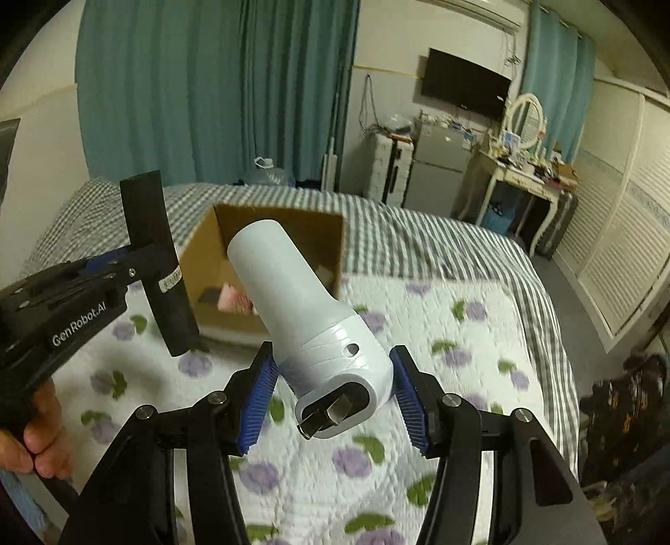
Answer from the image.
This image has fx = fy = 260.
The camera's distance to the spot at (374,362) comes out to 93 millimetres.
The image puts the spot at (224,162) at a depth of 1797 millimetres.
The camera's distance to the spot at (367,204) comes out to 588 millimetres.
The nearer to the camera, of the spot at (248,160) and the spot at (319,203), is the spot at (319,203).
